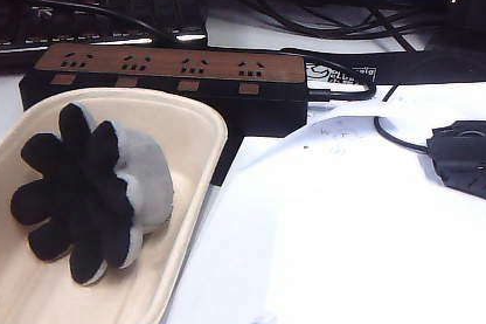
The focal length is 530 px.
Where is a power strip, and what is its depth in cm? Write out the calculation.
Pixel: (257, 89)
Opposite edges: (21, 81), (306, 96)
Span in the image = √((306 - 21)² + (96 - 81)²) = 285 px
Real span ≈ 19.3 cm
Distance from the camera = focal length · real span / span in the image = 530 · 19.3 / 285 = 35.9 cm
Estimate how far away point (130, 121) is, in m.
0.327
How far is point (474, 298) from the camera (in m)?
0.272
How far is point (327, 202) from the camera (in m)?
0.323
